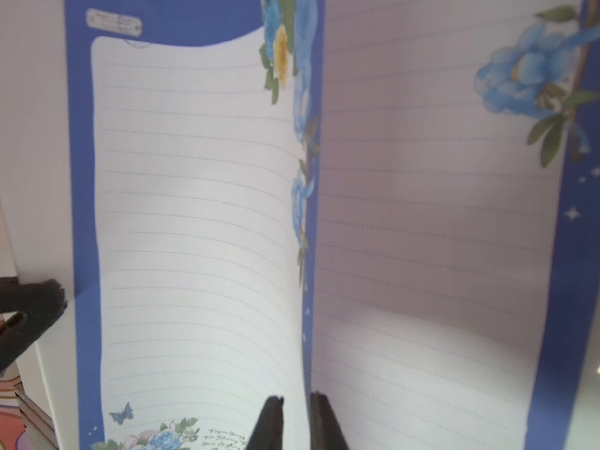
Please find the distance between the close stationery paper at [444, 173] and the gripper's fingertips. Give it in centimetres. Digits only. 8.1
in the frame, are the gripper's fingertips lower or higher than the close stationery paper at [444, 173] lower
